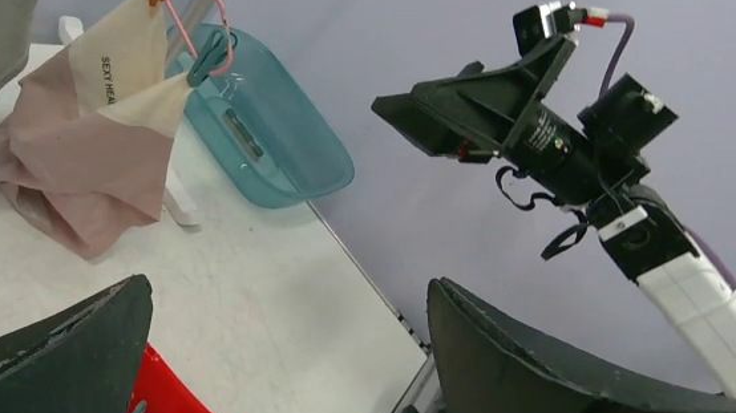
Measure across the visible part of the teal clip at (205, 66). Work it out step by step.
Real span ≈ 5.2 cm
Edges: (194, 86), (225, 34)
Apparent span = √((225 − 194)² + (86 − 34)²) = 61 px
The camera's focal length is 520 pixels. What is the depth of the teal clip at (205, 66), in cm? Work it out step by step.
Distance from the camera = focal length × real span / apparent span = 520 × 5.2 / 61 = 44.3 cm
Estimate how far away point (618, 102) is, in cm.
41.6
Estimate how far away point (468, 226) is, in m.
0.878
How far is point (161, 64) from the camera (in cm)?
48.6
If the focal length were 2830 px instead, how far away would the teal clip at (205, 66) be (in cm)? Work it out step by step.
Distance from the camera = focal length × real span / apparent span = 2830 × 5.2 / 61 = 241.2 cm
